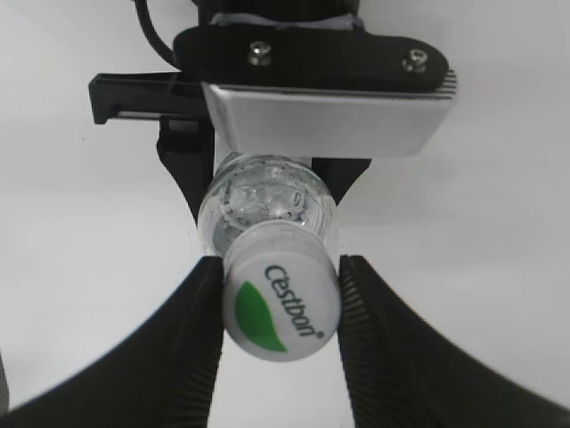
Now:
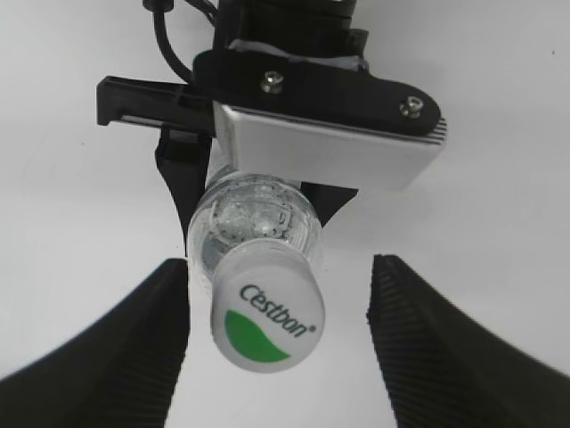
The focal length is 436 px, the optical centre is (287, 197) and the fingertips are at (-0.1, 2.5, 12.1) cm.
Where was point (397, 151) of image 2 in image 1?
[404, 111]
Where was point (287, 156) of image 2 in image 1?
[283, 130]
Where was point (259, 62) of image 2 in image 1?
[243, 34]
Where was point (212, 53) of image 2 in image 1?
[192, 30]
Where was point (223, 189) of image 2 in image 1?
[230, 174]
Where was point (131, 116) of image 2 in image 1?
[127, 111]
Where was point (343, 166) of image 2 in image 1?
[348, 135]
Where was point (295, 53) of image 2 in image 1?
[282, 19]
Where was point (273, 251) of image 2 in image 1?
[283, 233]
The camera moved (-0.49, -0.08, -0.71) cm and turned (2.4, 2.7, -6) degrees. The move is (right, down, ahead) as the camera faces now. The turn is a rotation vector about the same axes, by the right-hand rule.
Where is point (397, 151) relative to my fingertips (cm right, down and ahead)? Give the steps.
Match in image 1: (404, 111)
Lens distortion: small, but the shift is too small to rely on once the turn is undone
Estimated depth: about 13.1 cm
Right of the camera = (x - centre x) * depth / focal length = (397 - 287) * 13.1 / 436 = 3.3 cm
Down from the camera = (y - centre y) * depth / focal length = (151 - 197) * 13.1 / 436 = -1.4 cm
Offset = (right, down, depth) - fingertips = (3.3, -1.4, 13.1) - (-0.1, 2.5, 12.1) = (3.4, -3.9, 1.0) cm
Between the fingers? no
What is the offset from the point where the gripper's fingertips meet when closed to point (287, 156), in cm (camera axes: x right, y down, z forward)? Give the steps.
Match in image 1: (283, 130)
Lens distortion: small
With the camera's turn undone = (283, 130) rotated by (-2.4, -2.7, 6) degrees = (269, 147)
Disparity in x = 269 - 287 = -18 px
Pixels from centre = 269 - 287 = -18 px
Depth = (focal length * move right - pixels from centre * move ahead) / disparity = (436 * (-0.49) - (-18) * (-0.71)) / (-18) = (-213.64 - 12.78) / (-18) = -226.42 / (-18) = 12.6 cm
Right of the camera = (x - centre x) * depth / focal length = (287 - 287) * 12.6 / 436 = 0.0 cm
Down from the camera = (y - centre y) * depth / focal length = (156 - 197) * 12.6 / 436 = -1.2 cm
Offset = (right, down, depth) - fingertips = (0.0, -1.2, 12.6) - (-0.1, 2.5, 12.1) = (0.1, -3.7, 0.5) cm
Between the fingers? no
